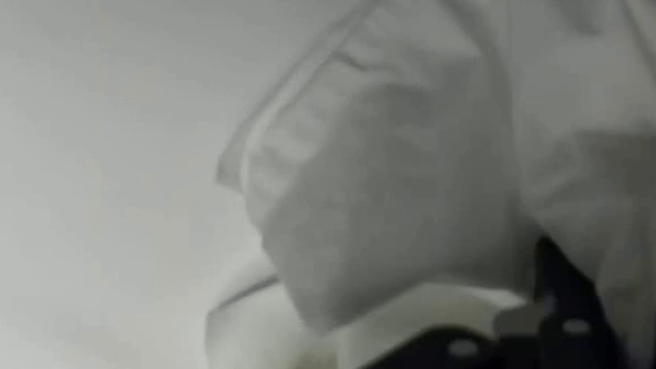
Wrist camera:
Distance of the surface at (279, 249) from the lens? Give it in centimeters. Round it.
The depth is 17 centimeters.

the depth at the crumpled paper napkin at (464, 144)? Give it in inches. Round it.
Depth: 6 inches.

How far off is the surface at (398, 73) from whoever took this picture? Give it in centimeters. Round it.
16 centimeters, roughly.

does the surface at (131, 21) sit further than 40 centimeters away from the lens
No

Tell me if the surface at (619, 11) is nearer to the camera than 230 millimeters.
Yes

